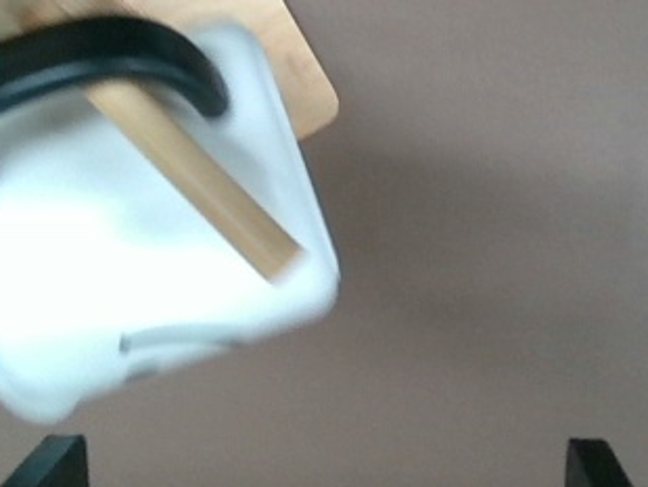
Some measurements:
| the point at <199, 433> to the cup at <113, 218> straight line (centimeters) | 34.8 |
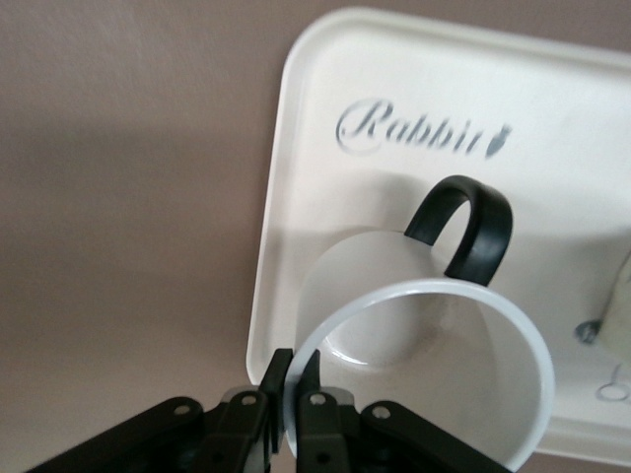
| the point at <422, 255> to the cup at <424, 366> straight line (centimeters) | 7.5 |
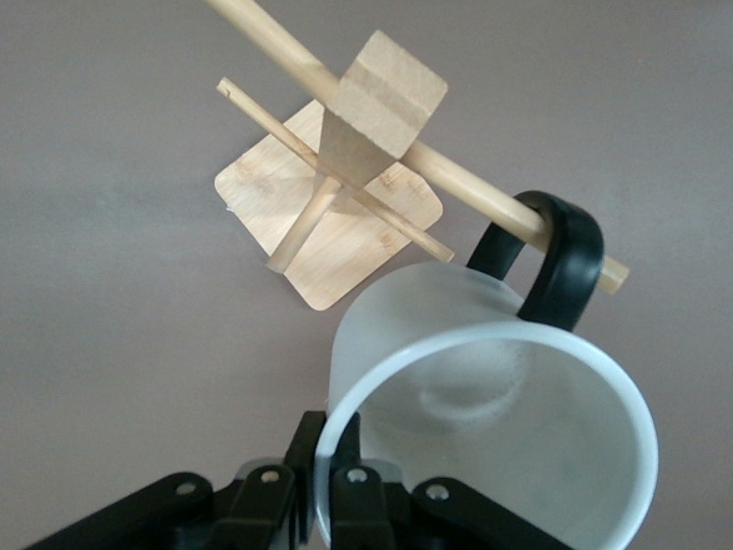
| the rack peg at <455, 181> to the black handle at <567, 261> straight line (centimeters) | 5.6 |
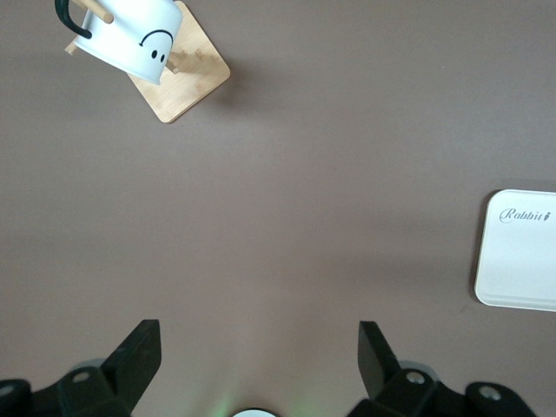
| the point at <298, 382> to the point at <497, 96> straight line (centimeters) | 66.3 |
